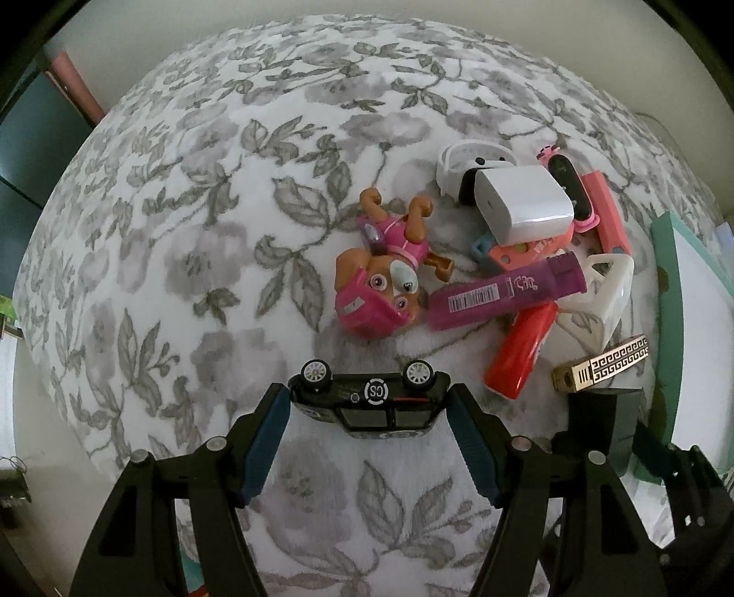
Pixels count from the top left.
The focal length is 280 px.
**What's the distance from my viewpoint to point (x=330, y=261)?
a: 0.158m
b: 0.072m**
a

**Hey, which is nearer the camera, point (x=376, y=411) or point (x=409, y=298)?
a: point (x=409, y=298)
b: point (x=376, y=411)**
b

**Let me know the depth of the black toy car located at (x=376, y=391).
a: 0.108m
b: 0.015m
c: 0.028m
d: 0.055m**
a

**Let me know the depth of point (x=249, y=211).
a: 0.085m
b: 0.170m**
b

**From the camera, how far is point (x=346, y=283)?
a: 0.173m
b: 0.122m**
b

**Can you tell how far point (x=153, y=287) is from the camera?
a: 0.162m
b: 0.318m**
a

